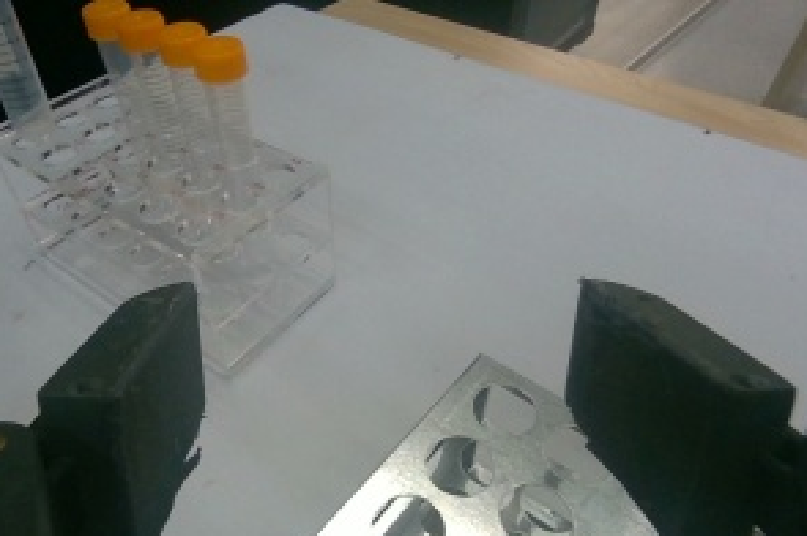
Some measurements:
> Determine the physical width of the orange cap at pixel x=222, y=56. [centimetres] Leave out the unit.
1.9
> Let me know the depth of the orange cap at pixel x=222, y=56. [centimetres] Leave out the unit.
23.0
